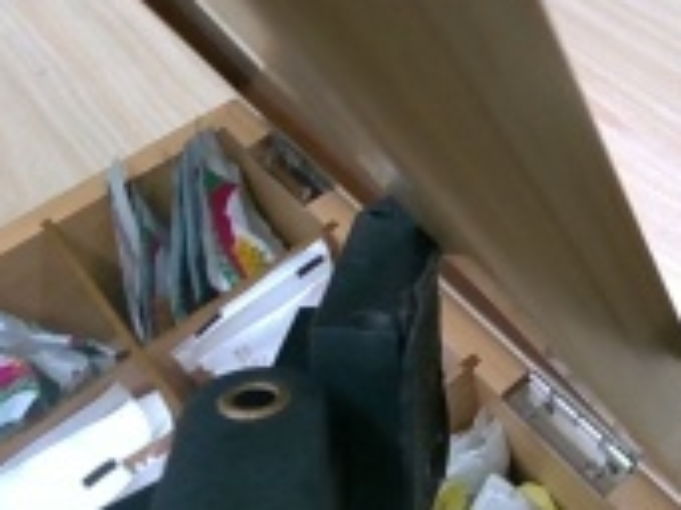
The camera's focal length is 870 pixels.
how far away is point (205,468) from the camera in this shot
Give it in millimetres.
Somewhere near 64 millimetres.
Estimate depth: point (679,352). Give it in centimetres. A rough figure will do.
It's roughly 9 centimetres from the lens.
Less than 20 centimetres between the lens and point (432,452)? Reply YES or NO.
YES
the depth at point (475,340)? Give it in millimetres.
The depth is 247 millimetres.
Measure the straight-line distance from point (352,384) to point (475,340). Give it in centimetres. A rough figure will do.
My estimate is 18 centimetres.
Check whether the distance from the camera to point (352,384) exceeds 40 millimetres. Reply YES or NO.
YES
